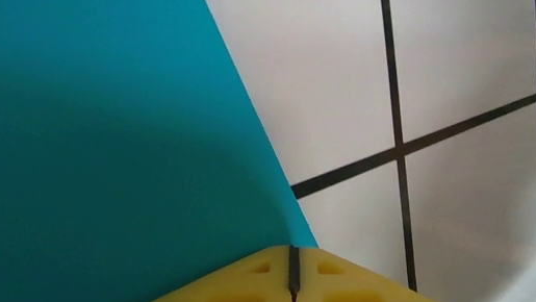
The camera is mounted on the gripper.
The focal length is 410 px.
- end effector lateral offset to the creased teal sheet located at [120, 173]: 31 millimetres left.
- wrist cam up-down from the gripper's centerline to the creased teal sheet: 31 millimetres up.
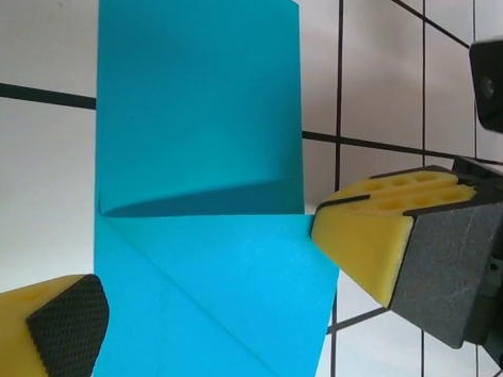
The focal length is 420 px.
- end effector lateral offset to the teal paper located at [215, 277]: 36 millimetres left.
